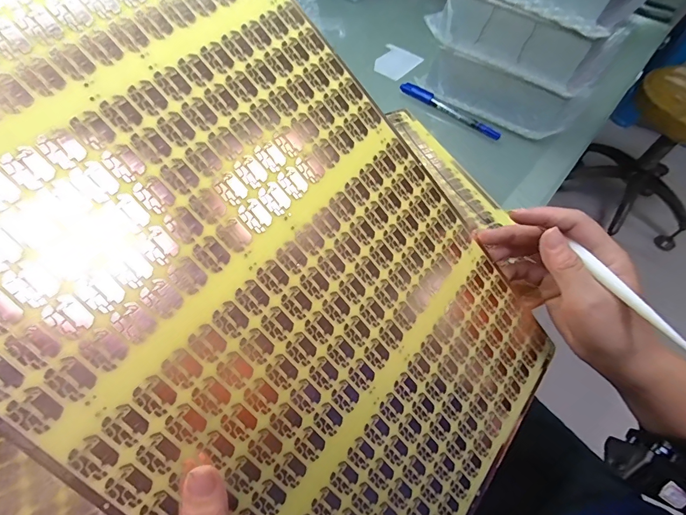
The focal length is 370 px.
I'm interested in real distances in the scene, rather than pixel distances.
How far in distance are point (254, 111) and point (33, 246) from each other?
0.451 feet

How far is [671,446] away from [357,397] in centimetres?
24.3

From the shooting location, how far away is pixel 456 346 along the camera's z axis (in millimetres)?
278

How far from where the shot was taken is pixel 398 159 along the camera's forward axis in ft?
0.909

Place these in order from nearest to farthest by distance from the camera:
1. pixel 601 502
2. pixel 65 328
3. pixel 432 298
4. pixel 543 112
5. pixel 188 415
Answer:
pixel 65 328 < pixel 188 415 < pixel 432 298 < pixel 601 502 < pixel 543 112

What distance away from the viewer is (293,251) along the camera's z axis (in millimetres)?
222

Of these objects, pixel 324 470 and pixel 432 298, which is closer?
pixel 324 470

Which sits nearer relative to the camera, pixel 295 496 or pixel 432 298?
pixel 295 496

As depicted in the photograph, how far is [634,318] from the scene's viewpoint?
0.265 m

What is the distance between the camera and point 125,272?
0.174m

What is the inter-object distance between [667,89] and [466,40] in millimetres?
999

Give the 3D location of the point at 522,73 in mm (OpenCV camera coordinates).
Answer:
(185, -191, 414)

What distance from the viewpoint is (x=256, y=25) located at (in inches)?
9.36

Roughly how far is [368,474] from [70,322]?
0.186 m

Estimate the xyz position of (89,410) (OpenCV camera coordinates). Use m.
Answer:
(-0.115, 0.069, 0.157)

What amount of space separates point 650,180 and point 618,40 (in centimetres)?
102.8

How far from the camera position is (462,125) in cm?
46.4

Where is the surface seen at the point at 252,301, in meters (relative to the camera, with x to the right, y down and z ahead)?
(-0.051, 0.025, 0.204)

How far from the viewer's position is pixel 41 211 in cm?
16.1

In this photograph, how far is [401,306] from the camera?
0.256m

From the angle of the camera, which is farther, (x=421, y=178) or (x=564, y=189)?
(x=564, y=189)

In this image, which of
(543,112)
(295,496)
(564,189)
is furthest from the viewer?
(564,189)

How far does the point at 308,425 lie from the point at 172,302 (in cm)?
10.3
